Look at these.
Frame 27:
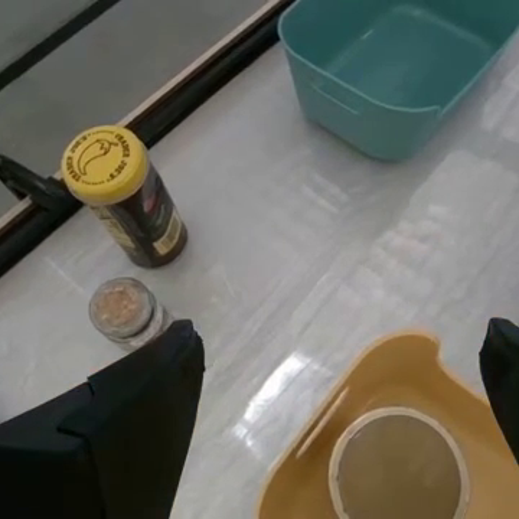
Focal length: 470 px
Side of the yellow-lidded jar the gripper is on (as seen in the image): right
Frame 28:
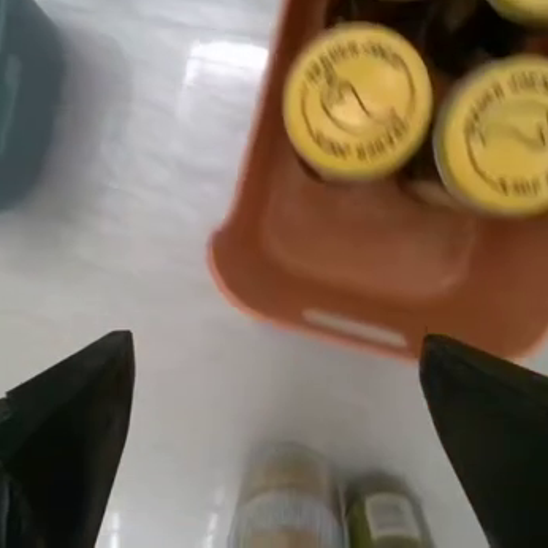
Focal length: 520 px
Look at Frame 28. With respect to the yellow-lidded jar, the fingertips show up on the left side of the frame.
